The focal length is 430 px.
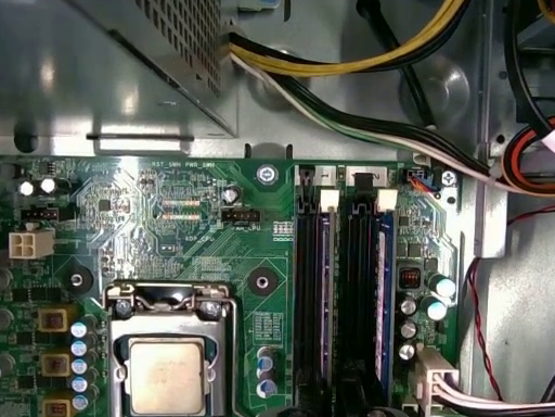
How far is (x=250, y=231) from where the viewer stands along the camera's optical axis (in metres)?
0.175

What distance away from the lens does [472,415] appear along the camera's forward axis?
0.139 metres

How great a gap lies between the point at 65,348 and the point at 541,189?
19.4 cm

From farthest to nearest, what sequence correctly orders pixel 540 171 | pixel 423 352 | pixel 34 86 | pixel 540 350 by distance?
pixel 540 350 → pixel 423 352 → pixel 540 171 → pixel 34 86

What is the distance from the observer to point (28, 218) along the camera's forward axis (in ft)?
0.571

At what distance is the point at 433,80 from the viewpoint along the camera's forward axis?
0.592ft

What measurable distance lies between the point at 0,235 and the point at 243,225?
9.8 cm

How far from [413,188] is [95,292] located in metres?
0.136

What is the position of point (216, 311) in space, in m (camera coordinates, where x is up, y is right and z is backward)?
(-0.041, -0.024, -0.174)

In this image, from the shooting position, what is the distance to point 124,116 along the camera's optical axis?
0.425 feet

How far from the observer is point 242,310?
176mm

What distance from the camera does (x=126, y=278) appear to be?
17.7 cm

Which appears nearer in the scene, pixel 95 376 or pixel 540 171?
pixel 540 171

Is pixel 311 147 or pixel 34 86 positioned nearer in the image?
pixel 34 86

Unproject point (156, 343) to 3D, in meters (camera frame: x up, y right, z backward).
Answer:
(-0.054, -0.048, -0.172)

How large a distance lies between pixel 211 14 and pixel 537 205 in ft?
0.506

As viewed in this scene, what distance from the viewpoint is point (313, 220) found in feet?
0.552
